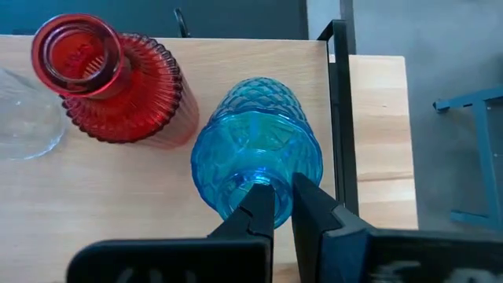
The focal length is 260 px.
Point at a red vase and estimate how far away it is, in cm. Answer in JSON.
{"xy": [112, 71], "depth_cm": 9.1}
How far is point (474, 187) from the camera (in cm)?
130.7
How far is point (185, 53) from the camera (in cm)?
22.0
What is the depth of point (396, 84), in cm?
40.6
